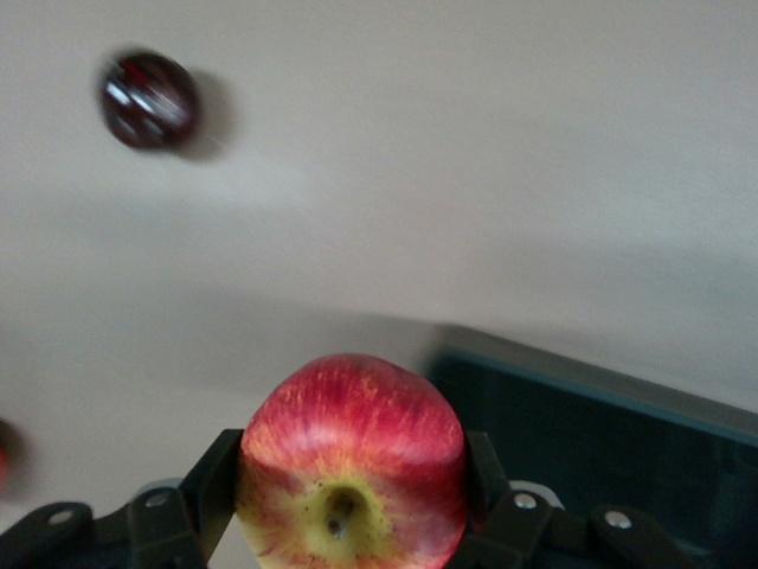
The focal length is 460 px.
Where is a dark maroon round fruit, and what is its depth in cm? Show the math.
Position in the image: (148, 98)
Edge pixels: (150, 51), (150, 151)
Size in the image = 151 - 51 = 100 px
True size: about 5.7 cm
Depth = focal length * true size / size in the image = 460 * 5.7 / 100 = 26.2 cm
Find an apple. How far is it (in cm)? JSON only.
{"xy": [352, 440], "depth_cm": 12.5}
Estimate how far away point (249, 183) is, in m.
0.32
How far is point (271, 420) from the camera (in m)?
0.13
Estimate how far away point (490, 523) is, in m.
0.10
